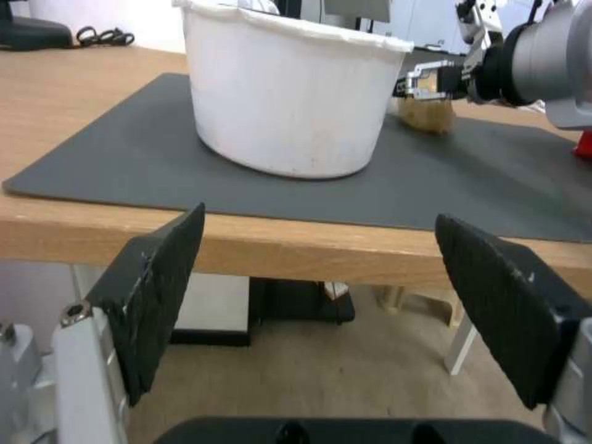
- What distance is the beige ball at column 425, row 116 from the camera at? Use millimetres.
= 461
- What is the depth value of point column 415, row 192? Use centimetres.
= 30
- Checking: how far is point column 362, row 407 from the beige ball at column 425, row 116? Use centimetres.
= 81
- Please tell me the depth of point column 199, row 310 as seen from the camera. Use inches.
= 42
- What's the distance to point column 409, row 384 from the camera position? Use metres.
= 1.11
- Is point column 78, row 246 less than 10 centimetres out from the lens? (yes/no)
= No
